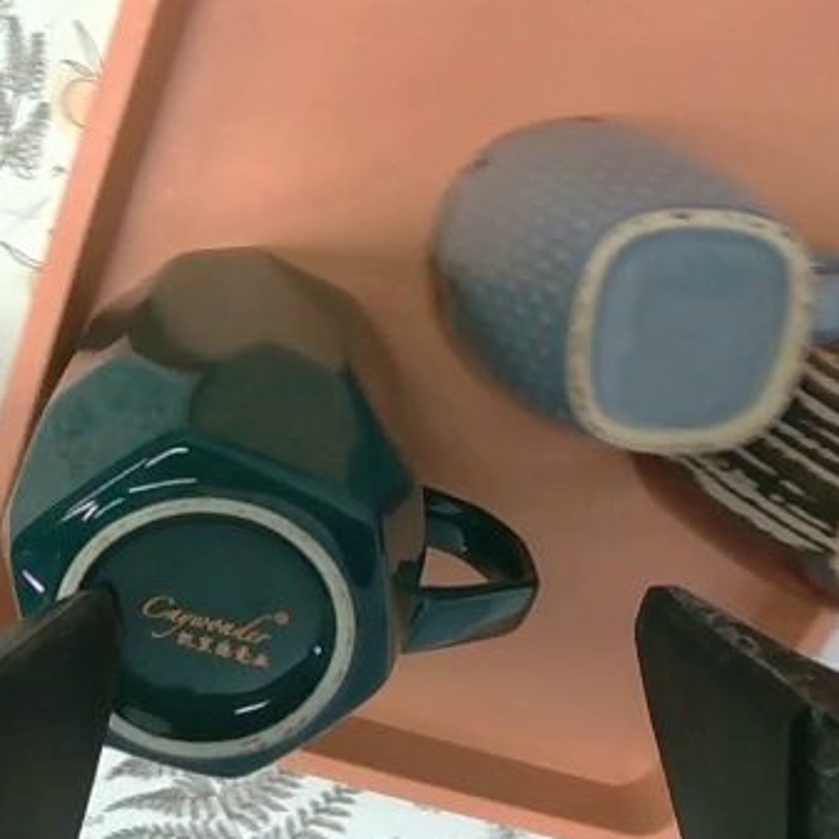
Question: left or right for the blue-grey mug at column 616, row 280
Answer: right

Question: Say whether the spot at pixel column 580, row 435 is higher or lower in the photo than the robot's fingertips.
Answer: higher

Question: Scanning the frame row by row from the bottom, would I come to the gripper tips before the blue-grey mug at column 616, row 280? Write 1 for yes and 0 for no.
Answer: 1

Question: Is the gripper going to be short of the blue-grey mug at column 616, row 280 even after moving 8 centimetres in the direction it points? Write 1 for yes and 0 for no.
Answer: 0

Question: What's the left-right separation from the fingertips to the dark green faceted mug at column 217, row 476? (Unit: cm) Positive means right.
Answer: -2.2

